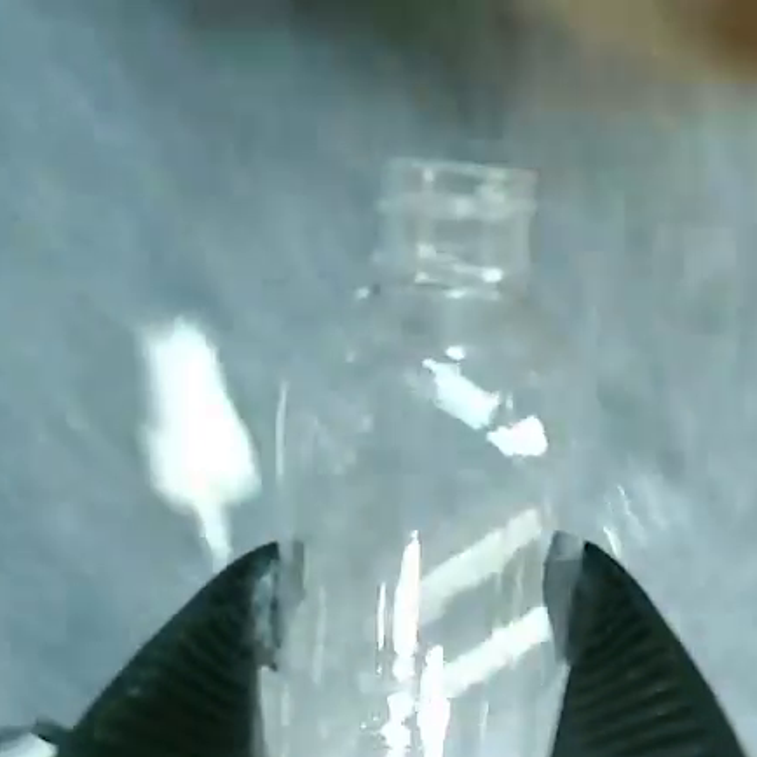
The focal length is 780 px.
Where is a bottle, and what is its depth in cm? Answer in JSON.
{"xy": [482, 409], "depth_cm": 17.7}
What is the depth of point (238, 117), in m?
0.174
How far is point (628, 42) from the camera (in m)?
0.170
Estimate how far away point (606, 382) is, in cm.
19.4
